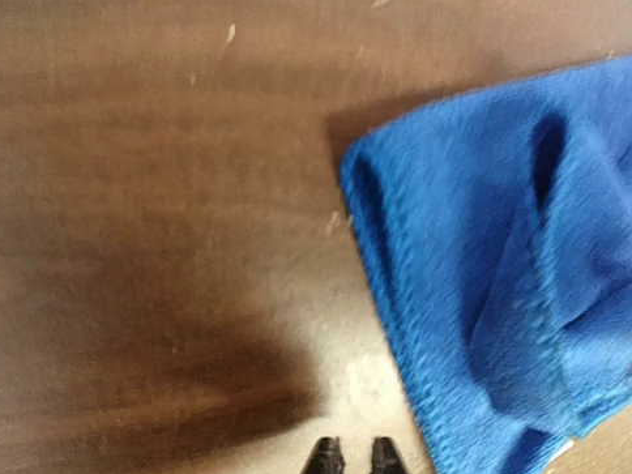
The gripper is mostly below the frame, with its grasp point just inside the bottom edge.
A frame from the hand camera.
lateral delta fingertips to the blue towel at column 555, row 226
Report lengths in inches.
2.2 inches to the right

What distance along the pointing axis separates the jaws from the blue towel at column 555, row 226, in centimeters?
4.4 centimeters

